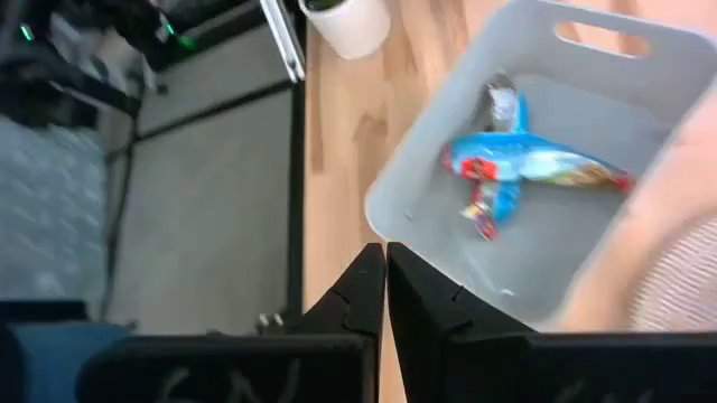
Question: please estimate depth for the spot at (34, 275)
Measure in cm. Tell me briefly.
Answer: The spot at (34, 275) is at a depth of 153.2 cm.

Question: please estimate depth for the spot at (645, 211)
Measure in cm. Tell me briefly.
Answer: The spot at (645, 211) is at a depth of 25.1 cm.

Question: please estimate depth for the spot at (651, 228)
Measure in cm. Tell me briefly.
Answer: The spot at (651, 228) is at a depth of 24.7 cm.

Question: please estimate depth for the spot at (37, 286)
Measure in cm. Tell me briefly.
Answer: The spot at (37, 286) is at a depth of 152.4 cm.

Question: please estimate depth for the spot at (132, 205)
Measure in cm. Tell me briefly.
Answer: The spot at (132, 205) is at a depth of 189.6 cm.

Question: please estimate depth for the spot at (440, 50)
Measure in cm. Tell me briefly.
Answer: The spot at (440, 50) is at a depth of 36.0 cm.

